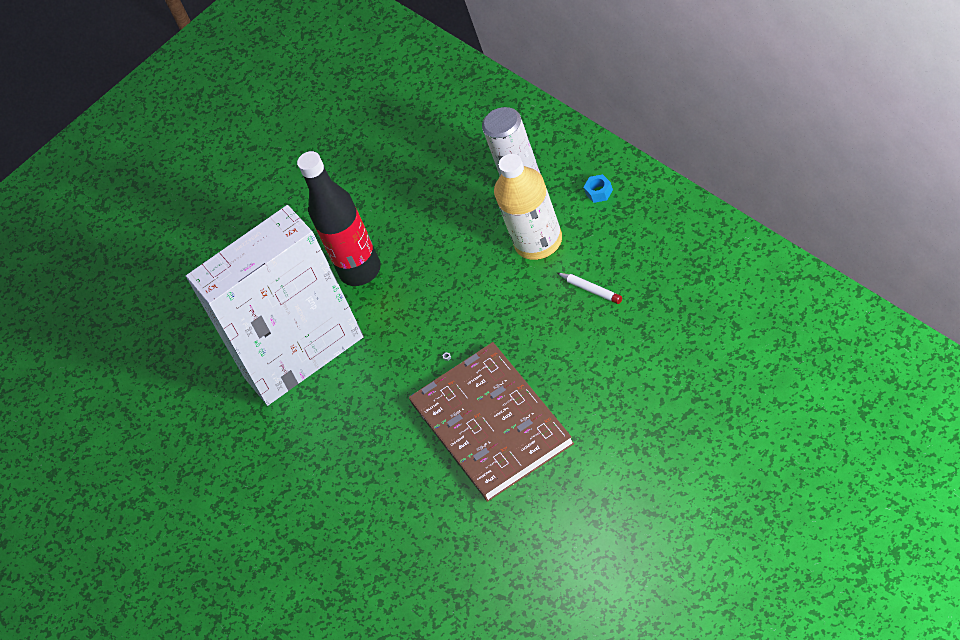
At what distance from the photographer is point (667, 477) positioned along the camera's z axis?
2.712m

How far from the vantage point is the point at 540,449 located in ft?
9.059

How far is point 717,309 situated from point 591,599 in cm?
43.6

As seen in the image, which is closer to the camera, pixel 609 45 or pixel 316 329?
pixel 316 329

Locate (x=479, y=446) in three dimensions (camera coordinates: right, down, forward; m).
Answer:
(-0.001, 0.158, 2.786)

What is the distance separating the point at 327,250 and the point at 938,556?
0.913 m

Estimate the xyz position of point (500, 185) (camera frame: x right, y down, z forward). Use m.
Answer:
(0.027, -0.174, 2.879)

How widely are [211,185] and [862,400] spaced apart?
1019mm

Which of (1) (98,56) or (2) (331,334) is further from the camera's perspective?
(1) (98,56)

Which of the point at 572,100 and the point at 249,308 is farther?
the point at 572,100

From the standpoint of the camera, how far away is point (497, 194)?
2888 millimetres

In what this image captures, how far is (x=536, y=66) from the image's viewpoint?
12.492 feet

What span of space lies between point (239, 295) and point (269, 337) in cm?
9.9

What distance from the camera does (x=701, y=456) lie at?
106.99 inches

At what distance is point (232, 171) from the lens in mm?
3195

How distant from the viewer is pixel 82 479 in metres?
2.931

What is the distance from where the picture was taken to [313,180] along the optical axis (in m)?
2.859
